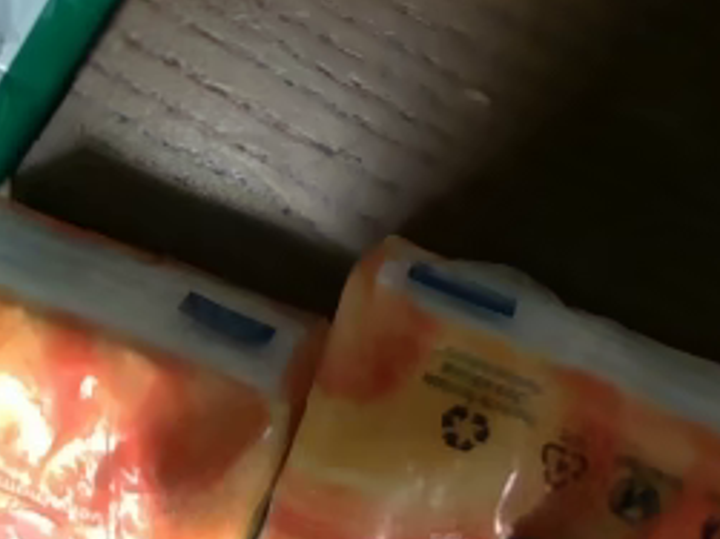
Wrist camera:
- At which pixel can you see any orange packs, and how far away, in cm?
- x=328, y=468, 9.5 cm
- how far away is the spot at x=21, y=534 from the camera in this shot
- about 11.1 cm
